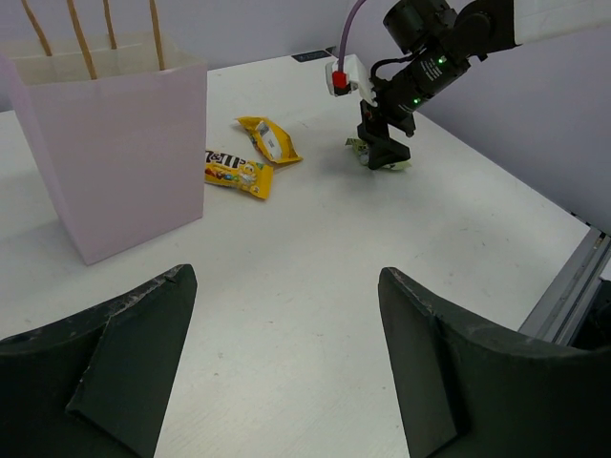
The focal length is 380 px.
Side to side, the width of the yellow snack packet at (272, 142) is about 5.1 cm.
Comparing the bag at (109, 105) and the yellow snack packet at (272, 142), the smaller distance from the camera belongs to the bag.
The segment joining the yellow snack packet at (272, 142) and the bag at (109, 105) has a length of 30.1 cm.
